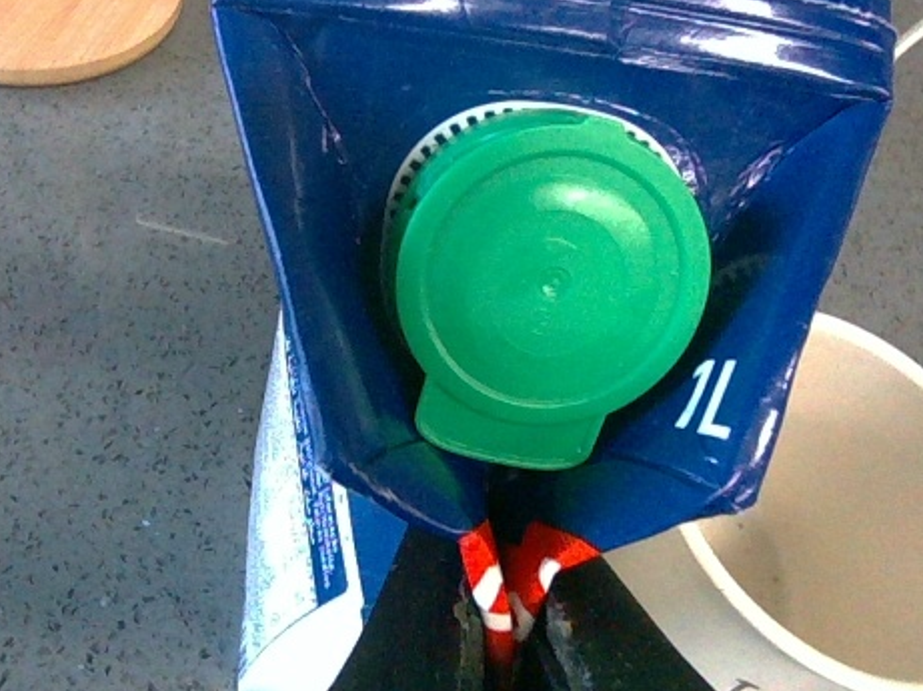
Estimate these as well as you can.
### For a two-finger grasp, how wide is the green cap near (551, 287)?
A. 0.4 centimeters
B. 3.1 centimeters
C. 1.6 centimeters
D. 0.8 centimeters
B

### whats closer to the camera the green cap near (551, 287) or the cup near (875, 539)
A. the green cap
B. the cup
A

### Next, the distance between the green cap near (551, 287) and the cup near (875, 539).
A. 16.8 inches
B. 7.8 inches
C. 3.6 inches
B

